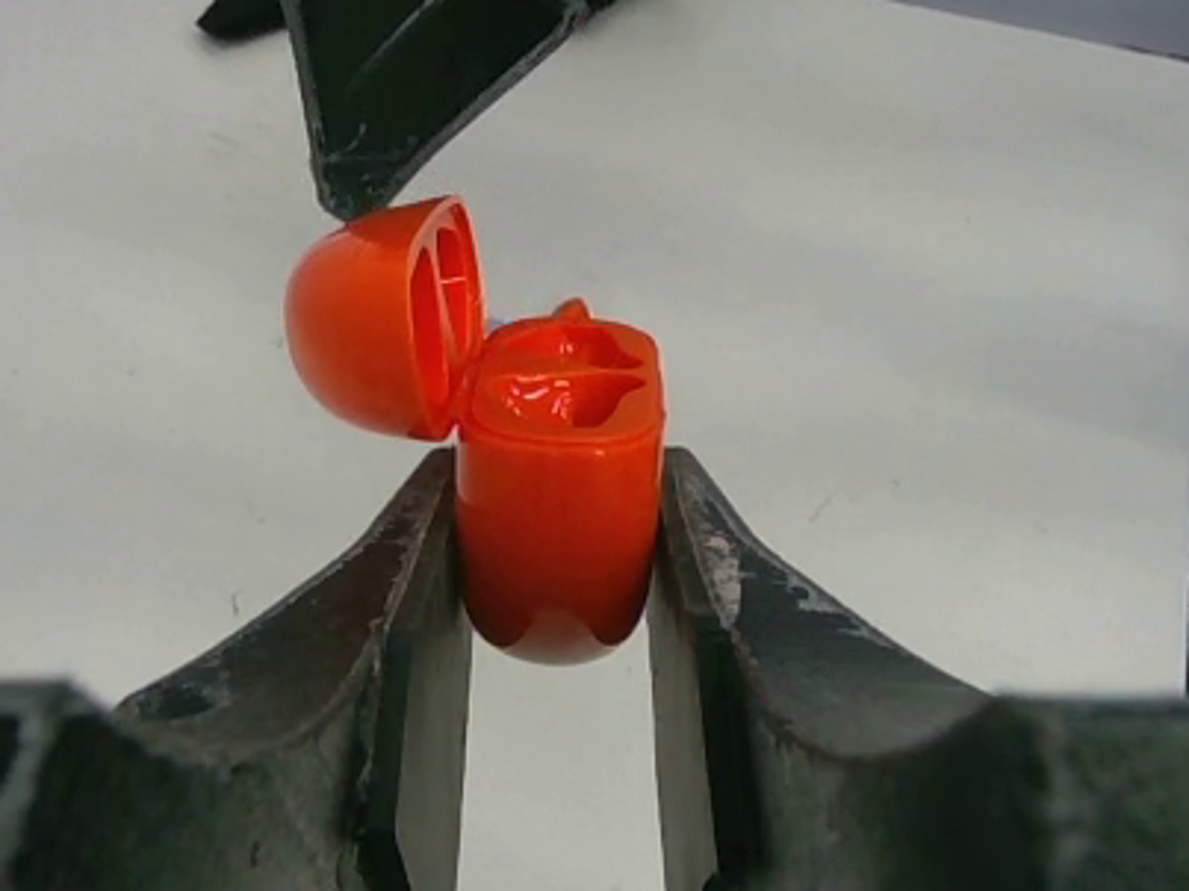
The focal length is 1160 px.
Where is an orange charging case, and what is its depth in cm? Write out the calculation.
Location: (550, 405)
Endpoints: (375, 214), (646, 601)
Apparent span = sqrt((646 - 375)**2 + (601 - 214)**2) = 472 px
True span ~ 4.7 cm
Distance = focal length * true span / apparent span = 1160 * 4.7 / 472 = 11.6 cm
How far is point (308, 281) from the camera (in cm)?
11.1
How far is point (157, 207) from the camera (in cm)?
54.7
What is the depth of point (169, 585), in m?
0.399
